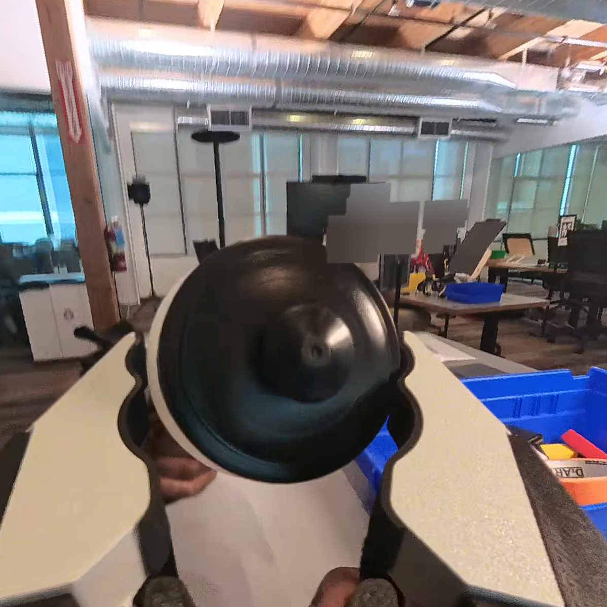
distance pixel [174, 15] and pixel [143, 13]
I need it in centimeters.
32.5 cm
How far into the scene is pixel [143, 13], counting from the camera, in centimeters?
480.2 cm
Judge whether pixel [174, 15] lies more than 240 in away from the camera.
No
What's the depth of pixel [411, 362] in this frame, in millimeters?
116 mm
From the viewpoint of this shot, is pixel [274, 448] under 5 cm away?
No
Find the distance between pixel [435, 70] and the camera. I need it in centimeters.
545.3 cm
